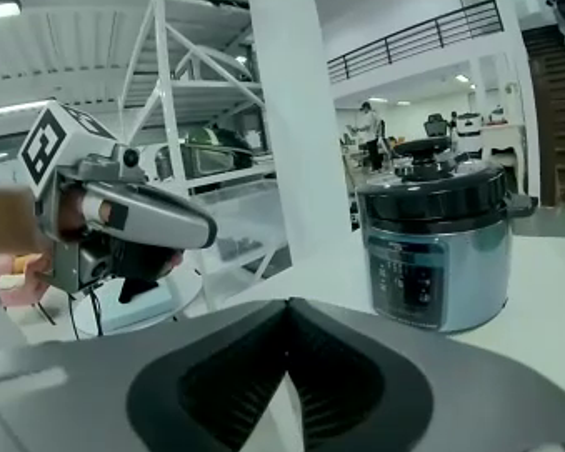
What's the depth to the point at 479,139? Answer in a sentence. The depth at the point at 479,139 is 409.8 cm.
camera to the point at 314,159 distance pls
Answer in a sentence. The point at 314,159 appears at a camera distance of 108.4 cm.
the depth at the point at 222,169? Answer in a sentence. The point at 222,169 lies at roughly 111.8 cm from the camera.
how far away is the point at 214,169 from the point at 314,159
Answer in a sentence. The point at 214,169 lies at a distance from the point at 314,159 of about 45.4 cm.
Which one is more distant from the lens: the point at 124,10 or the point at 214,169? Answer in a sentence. Of the point at 124,10 and the point at 214,169, the more distant from the viewpoint is the point at 124,10.
